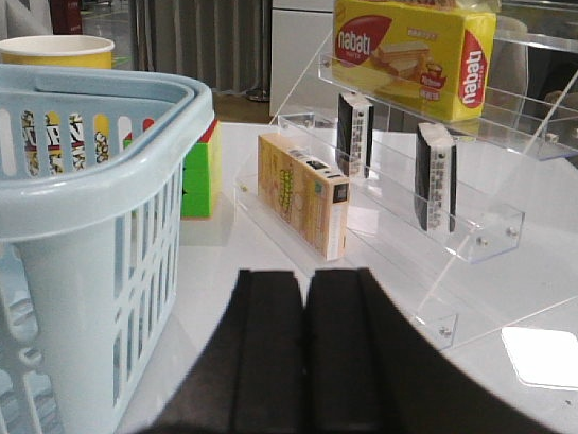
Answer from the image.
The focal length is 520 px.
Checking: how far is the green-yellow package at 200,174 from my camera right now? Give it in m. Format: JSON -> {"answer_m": 0.563}
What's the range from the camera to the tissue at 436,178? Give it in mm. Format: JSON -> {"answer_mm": 398}
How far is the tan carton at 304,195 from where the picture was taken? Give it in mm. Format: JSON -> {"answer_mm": 514}
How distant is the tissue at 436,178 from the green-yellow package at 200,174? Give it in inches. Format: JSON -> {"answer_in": 10.5}
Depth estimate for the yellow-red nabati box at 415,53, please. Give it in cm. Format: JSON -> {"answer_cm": 47.9}
